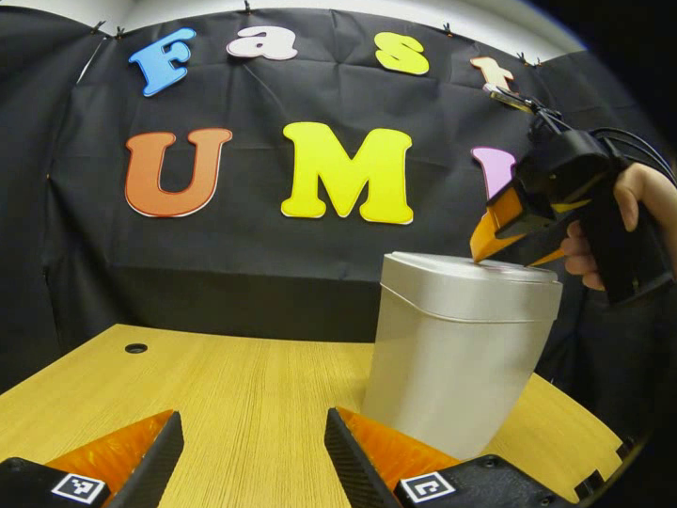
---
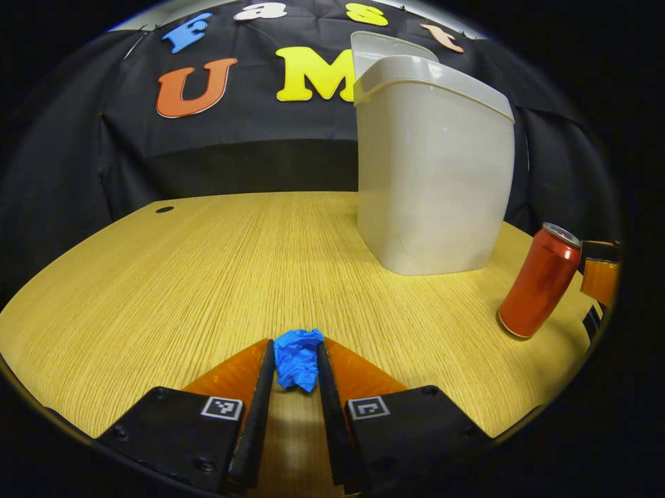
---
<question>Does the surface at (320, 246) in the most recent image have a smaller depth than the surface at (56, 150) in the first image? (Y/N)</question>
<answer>Y</answer>
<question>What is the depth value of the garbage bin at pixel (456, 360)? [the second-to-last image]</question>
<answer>9.9 in</answer>
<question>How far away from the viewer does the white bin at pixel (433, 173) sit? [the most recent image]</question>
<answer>7.1 in</answer>
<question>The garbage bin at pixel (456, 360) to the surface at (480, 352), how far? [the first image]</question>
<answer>1.0 in</answer>
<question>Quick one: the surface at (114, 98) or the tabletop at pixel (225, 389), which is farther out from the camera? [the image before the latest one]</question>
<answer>The surface at (114, 98)</answer>
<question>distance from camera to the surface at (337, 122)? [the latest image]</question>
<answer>21.2 in</answer>
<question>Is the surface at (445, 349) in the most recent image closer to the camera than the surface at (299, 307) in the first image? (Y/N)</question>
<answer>Y</answer>
